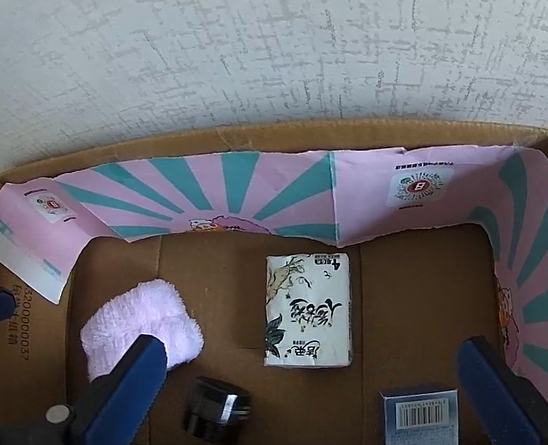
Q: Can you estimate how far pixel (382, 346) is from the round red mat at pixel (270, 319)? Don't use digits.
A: Not in frame
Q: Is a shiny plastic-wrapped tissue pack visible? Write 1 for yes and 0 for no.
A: 1
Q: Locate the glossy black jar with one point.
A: (216, 413)
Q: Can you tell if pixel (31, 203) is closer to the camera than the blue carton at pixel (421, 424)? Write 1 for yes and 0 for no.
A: 0
